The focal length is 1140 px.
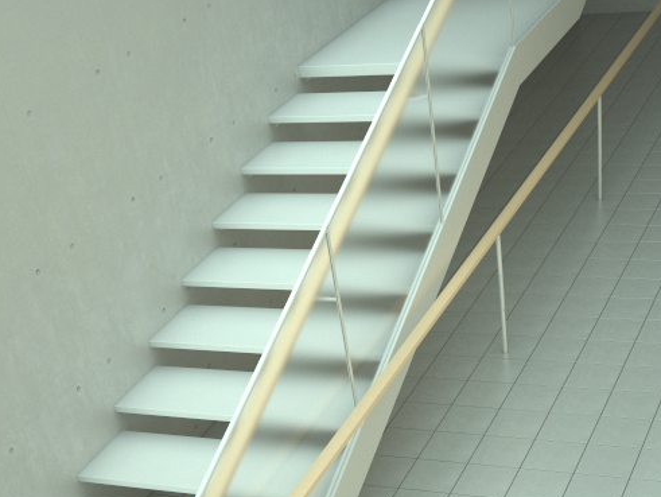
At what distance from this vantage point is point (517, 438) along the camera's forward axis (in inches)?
275

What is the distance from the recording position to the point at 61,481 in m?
6.30

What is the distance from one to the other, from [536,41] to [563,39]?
254 inches

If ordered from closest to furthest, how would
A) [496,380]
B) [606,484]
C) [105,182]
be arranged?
[606,484] < [105,182] < [496,380]

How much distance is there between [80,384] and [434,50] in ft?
8.62

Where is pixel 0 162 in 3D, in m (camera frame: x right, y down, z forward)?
(-1.56, -0.36, 6.07)

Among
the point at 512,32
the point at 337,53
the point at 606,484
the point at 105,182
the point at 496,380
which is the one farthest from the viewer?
the point at 337,53

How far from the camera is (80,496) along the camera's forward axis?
6.44 m

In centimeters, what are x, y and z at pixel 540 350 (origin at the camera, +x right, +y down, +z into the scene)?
(141, 64, 798)

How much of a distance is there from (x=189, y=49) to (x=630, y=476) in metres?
3.60

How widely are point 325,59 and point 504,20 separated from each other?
1440 mm

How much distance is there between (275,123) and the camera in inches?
335

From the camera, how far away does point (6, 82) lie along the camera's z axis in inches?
242

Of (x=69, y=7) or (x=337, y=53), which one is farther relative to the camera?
(x=337, y=53)

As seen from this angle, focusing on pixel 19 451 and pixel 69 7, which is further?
pixel 69 7

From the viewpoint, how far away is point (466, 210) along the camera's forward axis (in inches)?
295

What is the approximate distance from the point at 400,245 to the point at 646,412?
1857 millimetres

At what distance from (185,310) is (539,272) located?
3.00 metres

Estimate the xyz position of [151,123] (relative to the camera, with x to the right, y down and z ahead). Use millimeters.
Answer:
(-1006, -645, 7250)

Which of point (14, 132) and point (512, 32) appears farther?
point (512, 32)

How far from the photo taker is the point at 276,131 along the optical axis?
28.3 ft

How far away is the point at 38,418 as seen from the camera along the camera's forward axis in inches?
243

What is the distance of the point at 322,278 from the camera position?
5701 mm
